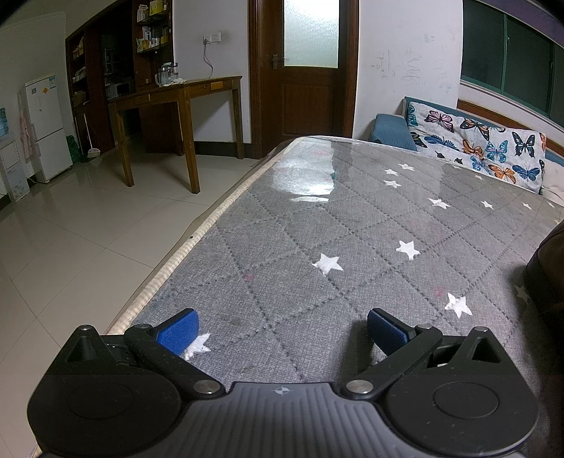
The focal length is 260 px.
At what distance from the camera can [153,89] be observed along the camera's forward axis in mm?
1308

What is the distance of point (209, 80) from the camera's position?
148.6cm

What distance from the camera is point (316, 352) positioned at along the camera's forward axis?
0.144 meters

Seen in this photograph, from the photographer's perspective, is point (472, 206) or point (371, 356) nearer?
point (371, 356)

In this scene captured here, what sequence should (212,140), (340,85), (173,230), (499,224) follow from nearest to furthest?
(499,224), (173,230), (340,85), (212,140)

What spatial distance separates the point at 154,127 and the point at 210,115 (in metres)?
0.761

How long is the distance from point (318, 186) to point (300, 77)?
6.972 ft

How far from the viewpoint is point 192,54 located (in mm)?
1806

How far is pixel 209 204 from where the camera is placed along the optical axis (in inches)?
64.33

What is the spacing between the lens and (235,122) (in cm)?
209.8

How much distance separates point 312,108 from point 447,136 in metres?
1.181

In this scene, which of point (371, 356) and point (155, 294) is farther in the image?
point (155, 294)

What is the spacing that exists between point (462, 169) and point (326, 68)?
6.324ft

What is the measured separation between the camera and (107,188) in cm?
197.4

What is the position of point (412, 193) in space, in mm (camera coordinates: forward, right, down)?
(309, 169, -71)

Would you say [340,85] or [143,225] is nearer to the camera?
[143,225]

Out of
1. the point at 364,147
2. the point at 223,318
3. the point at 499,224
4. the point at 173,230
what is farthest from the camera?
the point at 173,230

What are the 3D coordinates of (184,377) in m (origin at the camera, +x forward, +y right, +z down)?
(0.063, -0.028, 0.036)

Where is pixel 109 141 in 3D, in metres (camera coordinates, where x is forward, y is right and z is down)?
(2.978, -2.546, -1.559)

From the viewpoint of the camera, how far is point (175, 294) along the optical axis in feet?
0.589

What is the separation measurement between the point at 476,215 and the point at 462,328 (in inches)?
7.93

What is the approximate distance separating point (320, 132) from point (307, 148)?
1918 mm

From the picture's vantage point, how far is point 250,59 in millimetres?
1723
